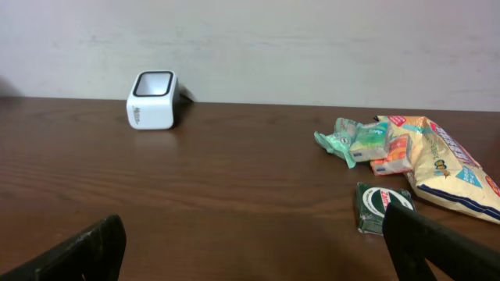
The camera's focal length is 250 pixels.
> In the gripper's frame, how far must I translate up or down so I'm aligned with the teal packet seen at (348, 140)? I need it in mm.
104 mm down
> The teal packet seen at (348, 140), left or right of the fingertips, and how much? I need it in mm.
165 mm to the right
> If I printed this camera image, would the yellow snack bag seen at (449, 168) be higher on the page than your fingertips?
yes
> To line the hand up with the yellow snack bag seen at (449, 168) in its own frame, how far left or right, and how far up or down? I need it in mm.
250 mm to the right, then 92 mm down
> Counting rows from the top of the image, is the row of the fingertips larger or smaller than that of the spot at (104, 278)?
smaller
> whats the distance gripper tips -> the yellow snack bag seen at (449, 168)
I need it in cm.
33.3 cm
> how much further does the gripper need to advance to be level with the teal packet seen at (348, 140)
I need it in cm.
31.0 cm
